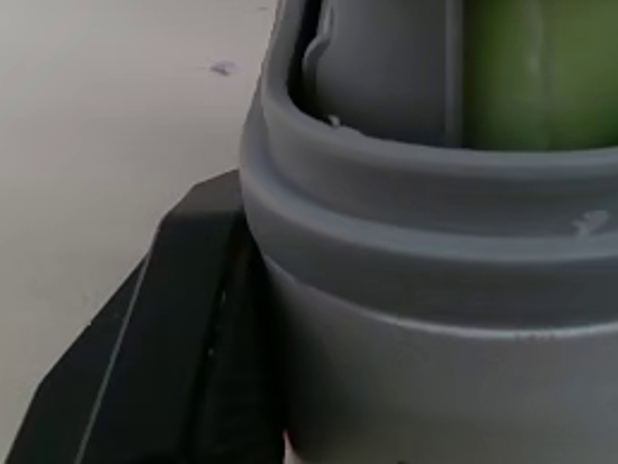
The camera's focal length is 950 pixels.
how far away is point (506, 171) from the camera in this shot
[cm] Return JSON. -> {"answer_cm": 6.1}
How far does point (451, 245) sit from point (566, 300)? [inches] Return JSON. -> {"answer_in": 0.3}
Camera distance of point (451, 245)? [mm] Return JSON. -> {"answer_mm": 64}
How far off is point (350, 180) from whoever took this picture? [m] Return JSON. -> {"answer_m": 0.066}
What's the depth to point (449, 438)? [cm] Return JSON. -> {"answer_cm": 7.4}
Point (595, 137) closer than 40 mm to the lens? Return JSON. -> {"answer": false}
